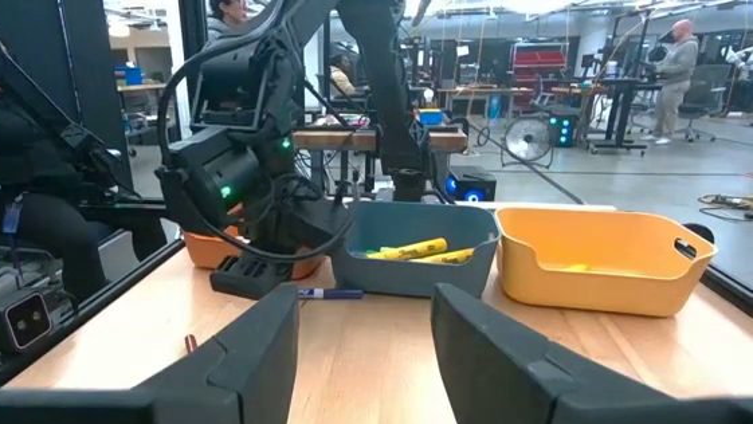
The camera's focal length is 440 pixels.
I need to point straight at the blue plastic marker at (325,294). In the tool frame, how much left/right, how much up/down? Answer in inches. Left: 0.5 in and down: 7.4 in
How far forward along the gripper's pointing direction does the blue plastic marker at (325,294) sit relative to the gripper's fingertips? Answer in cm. Approximately 37.8 cm
